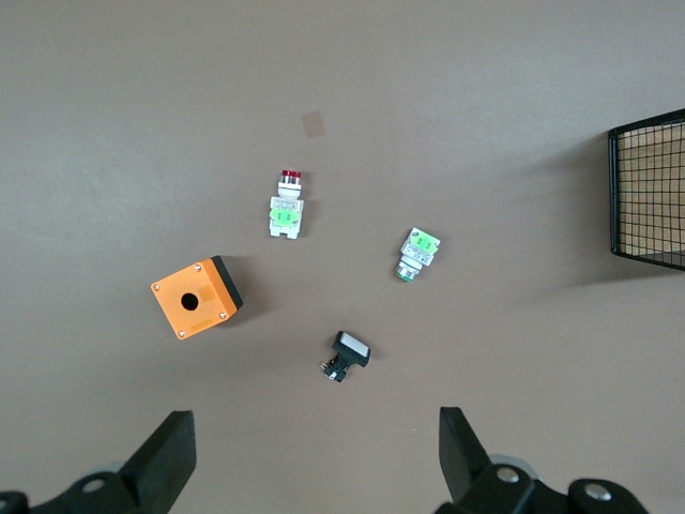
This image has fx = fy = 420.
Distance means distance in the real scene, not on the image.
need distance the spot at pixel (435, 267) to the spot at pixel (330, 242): roughly 14.1 cm
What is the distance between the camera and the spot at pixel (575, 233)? Roughly 52.8 cm.
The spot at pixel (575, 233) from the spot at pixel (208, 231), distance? Straight line: 47.6 cm.
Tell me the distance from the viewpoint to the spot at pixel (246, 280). The camera is 55.5 cm from the spot at pixel (246, 280).
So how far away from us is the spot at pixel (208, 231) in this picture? Its depth is about 54.6 cm.
